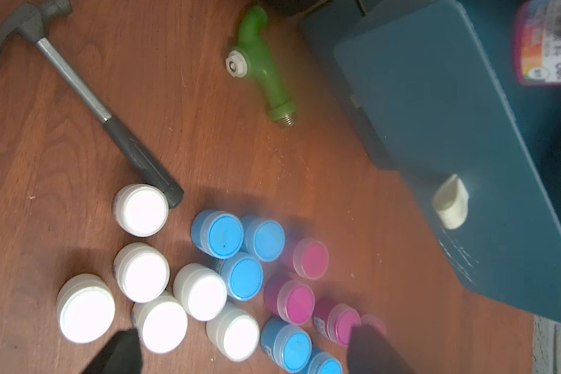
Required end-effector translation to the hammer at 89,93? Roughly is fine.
115mm to the left, 0mm up, 180mm forward
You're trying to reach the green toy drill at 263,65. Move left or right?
Right
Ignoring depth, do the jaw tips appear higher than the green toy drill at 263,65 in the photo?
No
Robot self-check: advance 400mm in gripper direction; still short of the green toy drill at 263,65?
No
